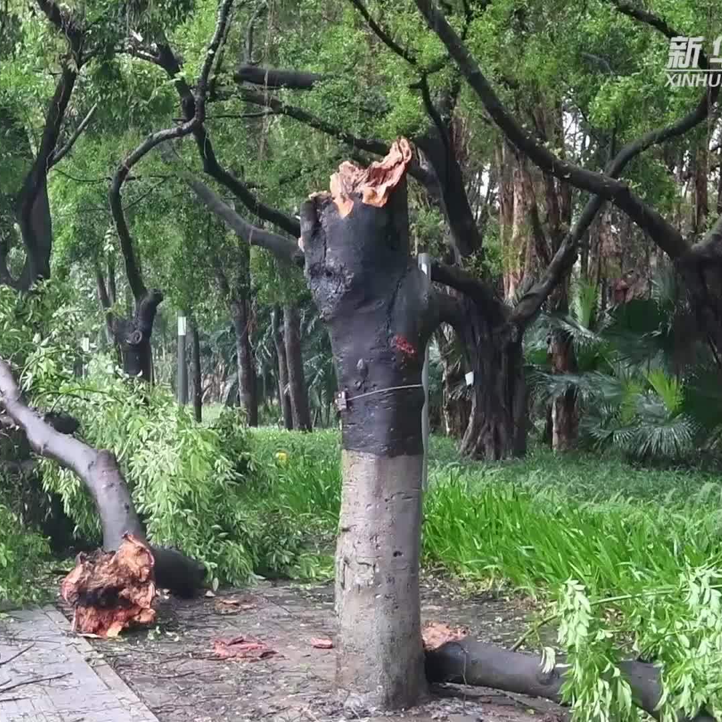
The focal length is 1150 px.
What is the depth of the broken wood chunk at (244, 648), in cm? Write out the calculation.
Edges: (211, 648), (277, 651)
True size ≈ 41.0 cm
Size in pixels = sqrt((277 - 211)^2 + (651 - 648)^2) = 66 px
Depth = focal length * true size / size in pixels = 1150 * 41.0 / 66 = 714.4 cm
